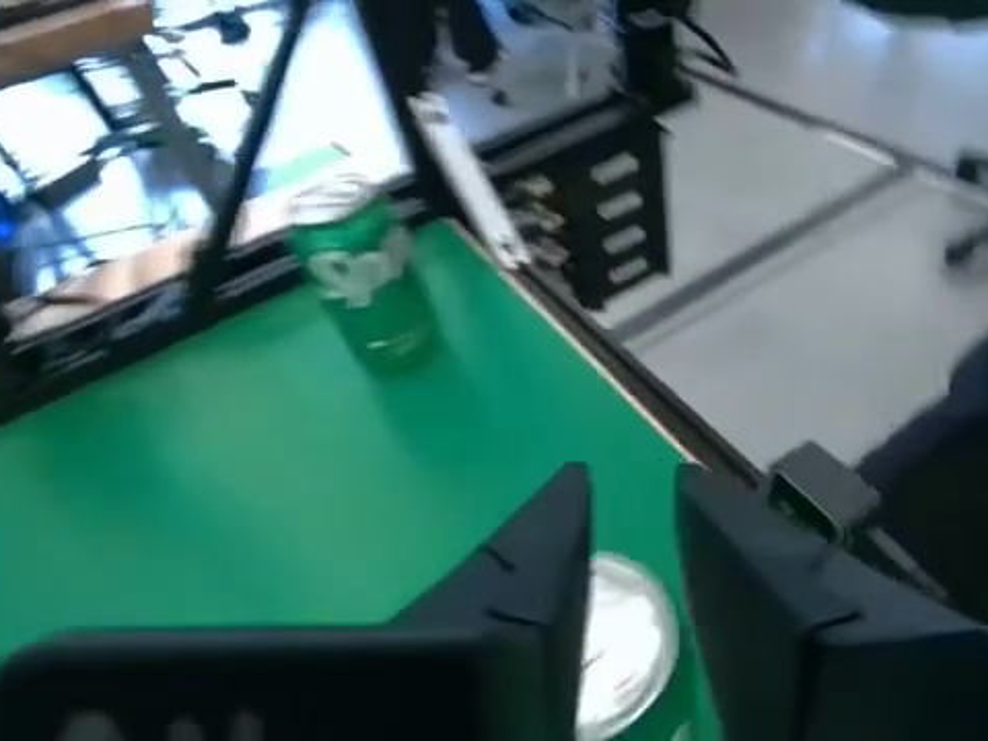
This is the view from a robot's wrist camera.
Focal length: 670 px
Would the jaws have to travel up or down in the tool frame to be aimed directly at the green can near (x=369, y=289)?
To aim directly at the green can near (x=369, y=289), the end effector must shift, in its own frame, down.

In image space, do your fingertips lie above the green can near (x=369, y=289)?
No.

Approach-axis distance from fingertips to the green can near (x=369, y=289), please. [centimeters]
I'd say 32.3 cm.

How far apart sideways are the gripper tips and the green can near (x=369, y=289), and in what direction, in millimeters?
140 mm left to line up with the green can near (x=369, y=289).

